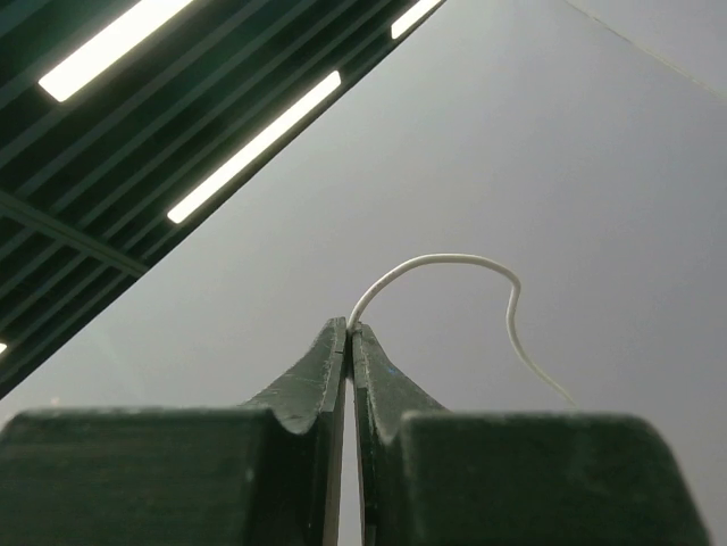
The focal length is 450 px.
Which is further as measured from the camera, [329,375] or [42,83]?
[42,83]

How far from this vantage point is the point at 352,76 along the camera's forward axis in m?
2.403

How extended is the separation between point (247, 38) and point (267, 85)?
0.283 metres

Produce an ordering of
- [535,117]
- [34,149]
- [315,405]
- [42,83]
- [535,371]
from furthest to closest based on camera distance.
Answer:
[34,149]
[42,83]
[535,117]
[535,371]
[315,405]

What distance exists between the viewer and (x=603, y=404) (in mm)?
503

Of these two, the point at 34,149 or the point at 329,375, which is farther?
the point at 34,149

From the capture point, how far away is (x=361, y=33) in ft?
7.355

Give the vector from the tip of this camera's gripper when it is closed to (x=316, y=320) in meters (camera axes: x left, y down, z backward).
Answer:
(0.048, 0.037, -0.424)

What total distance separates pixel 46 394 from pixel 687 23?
37.34 inches

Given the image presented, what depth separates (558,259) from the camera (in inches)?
21.69

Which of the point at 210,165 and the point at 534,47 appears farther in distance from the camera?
the point at 210,165

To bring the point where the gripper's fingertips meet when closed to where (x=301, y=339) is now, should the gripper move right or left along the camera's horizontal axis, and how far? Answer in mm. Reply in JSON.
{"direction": "left", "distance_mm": 66}

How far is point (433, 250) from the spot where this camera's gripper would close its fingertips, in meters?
0.441

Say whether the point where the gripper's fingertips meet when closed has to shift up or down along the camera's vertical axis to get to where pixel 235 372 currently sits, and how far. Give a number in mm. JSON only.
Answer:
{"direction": "down", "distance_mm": 103}

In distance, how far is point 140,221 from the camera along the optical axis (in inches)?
80.40

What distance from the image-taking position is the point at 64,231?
5.715ft

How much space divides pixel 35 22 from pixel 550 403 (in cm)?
164.8

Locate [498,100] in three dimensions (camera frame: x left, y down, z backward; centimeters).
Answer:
(-20.0, -24.5, -61.7)

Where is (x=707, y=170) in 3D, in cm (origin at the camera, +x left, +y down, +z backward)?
(-44.3, -13.4, -55.3)

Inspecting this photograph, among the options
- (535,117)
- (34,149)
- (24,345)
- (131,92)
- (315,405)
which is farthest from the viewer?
(24,345)

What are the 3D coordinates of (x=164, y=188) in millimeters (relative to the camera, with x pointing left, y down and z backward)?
(859, -400, -2000)

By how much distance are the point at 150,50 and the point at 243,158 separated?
0.743 metres

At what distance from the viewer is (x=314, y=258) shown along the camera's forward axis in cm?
59.4

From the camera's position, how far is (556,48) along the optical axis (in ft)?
2.056

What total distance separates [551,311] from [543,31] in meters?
0.410

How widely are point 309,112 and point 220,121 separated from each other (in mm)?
534

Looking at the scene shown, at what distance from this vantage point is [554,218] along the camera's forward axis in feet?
1.852
